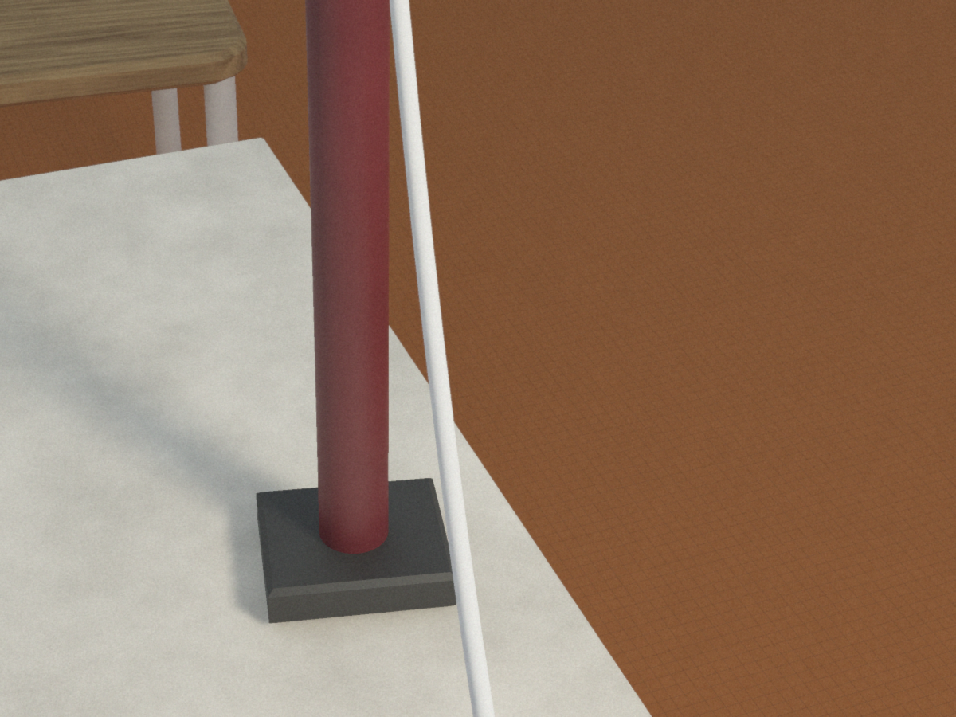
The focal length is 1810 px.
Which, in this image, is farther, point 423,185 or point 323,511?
point 323,511

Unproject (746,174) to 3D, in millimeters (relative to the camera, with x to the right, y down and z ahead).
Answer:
(354, -242, 2382)

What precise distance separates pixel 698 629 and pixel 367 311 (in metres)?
1.185

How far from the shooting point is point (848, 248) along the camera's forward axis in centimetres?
223.7

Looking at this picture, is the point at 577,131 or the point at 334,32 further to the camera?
the point at 577,131

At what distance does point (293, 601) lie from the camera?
1.899 feet

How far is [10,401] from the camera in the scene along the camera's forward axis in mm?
680

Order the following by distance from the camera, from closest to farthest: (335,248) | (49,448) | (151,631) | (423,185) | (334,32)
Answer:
(423,185), (334,32), (335,248), (151,631), (49,448)

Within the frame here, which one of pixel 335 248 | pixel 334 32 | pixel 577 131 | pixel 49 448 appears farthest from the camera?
pixel 577 131

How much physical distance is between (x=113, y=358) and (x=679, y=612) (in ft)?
3.491

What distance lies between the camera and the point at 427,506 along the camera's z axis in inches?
24.12

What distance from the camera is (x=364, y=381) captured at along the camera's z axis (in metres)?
0.553

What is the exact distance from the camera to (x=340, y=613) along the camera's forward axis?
1.920 feet

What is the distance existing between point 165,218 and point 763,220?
5.180 ft

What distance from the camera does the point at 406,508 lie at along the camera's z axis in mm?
611

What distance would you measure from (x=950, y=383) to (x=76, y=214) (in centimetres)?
140.2

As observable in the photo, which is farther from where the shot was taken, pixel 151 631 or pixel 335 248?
pixel 151 631

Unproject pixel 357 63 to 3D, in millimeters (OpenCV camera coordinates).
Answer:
(-33, -80, 491)

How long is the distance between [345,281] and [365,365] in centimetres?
3.1

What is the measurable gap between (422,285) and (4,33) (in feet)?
4.355

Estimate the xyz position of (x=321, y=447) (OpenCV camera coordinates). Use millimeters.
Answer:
(-50, 28, 573)

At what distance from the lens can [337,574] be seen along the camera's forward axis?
58.3 centimetres

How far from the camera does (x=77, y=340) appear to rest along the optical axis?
0.714 meters
